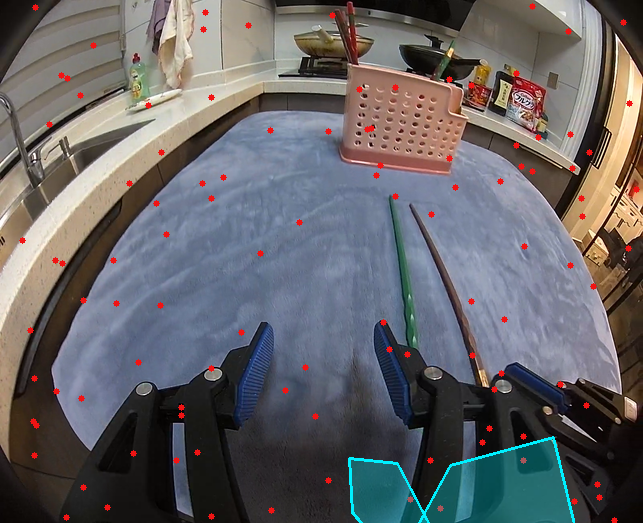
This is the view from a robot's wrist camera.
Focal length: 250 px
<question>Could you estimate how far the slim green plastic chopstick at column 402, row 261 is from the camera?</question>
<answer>~21.7 cm</answer>
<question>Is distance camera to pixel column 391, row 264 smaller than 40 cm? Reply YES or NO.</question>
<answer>YES</answer>
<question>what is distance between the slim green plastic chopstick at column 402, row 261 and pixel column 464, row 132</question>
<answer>~74.9 cm</answer>
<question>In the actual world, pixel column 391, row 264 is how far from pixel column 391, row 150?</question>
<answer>~19.7 cm</answer>
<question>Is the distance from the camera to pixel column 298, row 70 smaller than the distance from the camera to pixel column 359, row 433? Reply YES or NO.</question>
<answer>NO</answer>
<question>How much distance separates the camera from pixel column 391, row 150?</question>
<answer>~32.2 cm</answer>
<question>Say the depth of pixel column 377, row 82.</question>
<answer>~24.7 cm</answer>
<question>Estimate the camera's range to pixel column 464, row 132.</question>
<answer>~66.1 cm</answer>
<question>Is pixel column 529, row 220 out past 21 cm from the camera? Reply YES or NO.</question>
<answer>YES</answer>
